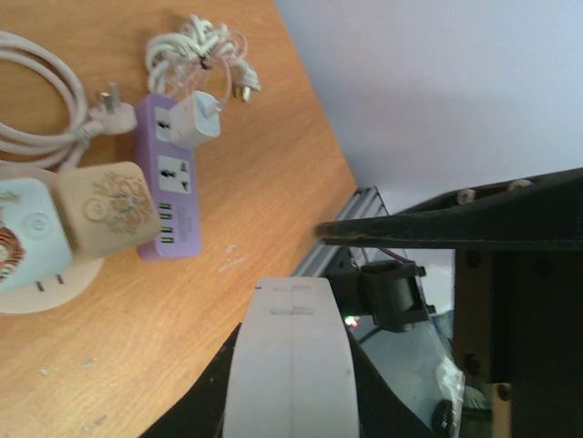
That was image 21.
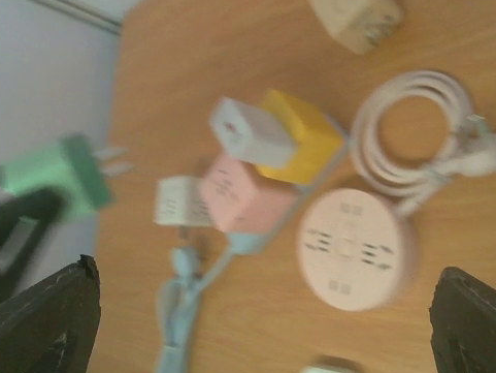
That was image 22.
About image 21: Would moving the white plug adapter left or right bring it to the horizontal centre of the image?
right
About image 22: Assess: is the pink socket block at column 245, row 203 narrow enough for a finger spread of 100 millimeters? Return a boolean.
true
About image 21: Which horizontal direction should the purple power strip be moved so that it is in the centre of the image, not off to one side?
right
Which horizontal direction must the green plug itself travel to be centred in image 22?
right
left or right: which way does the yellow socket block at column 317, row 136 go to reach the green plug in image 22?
left
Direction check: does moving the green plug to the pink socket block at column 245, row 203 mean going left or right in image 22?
right
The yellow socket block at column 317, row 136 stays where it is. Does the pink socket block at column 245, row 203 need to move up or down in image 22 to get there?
up
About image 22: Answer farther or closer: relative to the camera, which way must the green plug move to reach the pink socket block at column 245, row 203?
farther
